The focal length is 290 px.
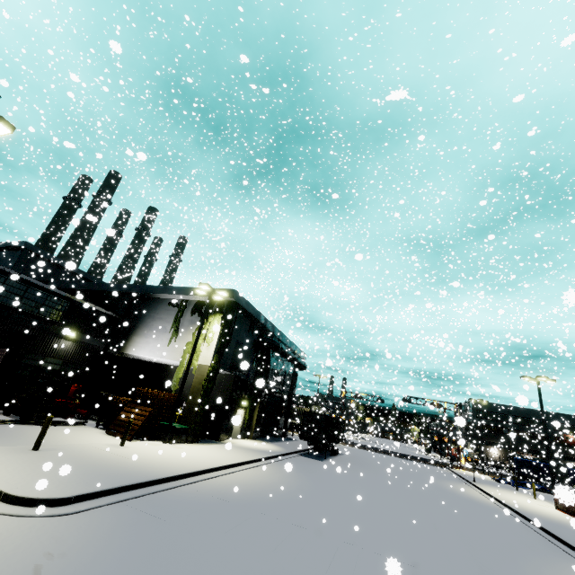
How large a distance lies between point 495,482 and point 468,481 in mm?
7862

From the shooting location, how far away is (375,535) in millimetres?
9820

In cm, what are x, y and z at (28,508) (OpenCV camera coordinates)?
(-616, 526, 683)

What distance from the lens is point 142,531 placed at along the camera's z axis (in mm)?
7012

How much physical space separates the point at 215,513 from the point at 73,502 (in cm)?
392

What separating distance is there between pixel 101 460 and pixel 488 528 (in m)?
17.6

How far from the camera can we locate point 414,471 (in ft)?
101

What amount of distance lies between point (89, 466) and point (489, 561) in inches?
550

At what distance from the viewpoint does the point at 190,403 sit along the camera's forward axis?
19359 mm

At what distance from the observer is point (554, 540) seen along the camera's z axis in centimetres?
1368

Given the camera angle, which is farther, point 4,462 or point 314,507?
point 314,507

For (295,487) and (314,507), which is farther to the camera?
(295,487)

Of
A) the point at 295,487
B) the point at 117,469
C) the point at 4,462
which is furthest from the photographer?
the point at 295,487

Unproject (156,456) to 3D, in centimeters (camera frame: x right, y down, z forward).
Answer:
(-609, 789, 1339)

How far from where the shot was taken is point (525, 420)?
238ft

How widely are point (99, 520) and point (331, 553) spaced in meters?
6.07

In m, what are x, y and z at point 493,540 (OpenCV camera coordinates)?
(8.62, 10.58, 12.02)

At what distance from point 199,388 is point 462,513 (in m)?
17.0

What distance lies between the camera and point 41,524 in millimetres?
6438

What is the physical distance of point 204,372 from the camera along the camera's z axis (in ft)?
65.8

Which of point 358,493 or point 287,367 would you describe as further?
point 287,367

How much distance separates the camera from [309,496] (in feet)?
42.7

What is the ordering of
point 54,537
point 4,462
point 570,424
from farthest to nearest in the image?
point 570,424
point 4,462
point 54,537
